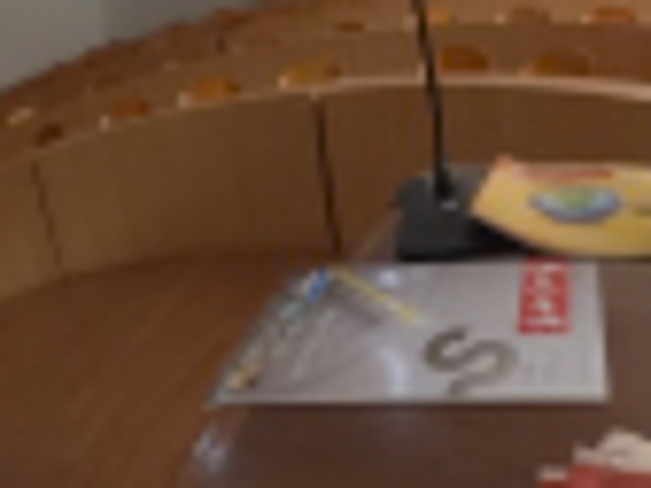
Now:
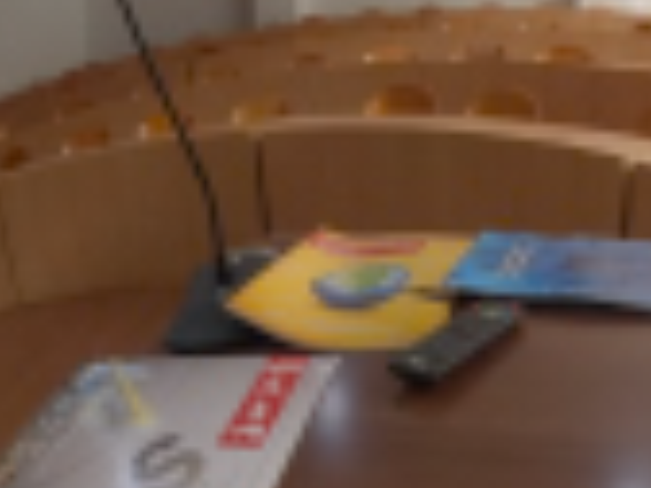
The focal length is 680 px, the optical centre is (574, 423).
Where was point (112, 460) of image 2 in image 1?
[386, 357]
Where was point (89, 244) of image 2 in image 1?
[137, 213]
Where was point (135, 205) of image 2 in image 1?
[186, 171]
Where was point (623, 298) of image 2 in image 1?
out of view
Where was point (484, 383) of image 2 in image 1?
out of view
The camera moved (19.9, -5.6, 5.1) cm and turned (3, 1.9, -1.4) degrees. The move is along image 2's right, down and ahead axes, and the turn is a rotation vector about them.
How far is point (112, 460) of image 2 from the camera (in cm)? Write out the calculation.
Same point in image 1: (386, 357)
Lens distortion: too large to triangulate
Estimated depth ≈ 41.8 cm
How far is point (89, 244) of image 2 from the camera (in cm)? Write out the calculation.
Same point in image 1: (137, 213)
Lens distortion: too large to triangulate
Estimated depth ≈ 269.4 cm
